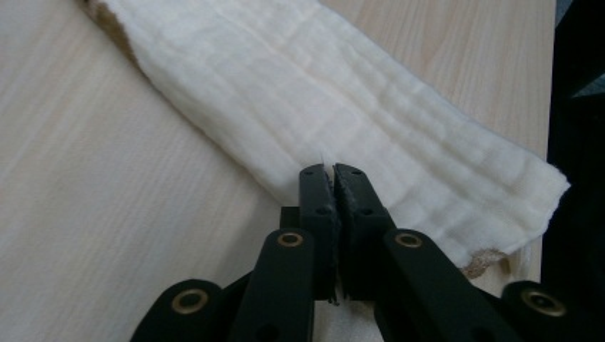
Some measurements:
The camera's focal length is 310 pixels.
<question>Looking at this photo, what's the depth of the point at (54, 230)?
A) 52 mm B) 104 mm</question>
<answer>B</answer>
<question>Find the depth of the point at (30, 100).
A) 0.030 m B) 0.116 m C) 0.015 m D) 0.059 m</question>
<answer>B</answer>
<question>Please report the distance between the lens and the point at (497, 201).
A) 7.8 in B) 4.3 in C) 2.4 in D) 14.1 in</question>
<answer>B</answer>
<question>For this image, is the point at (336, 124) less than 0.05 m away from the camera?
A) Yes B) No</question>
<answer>B</answer>
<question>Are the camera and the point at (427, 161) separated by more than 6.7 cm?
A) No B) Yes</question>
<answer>B</answer>
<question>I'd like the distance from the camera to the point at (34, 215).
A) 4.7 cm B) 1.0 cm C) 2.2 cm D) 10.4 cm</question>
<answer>D</answer>
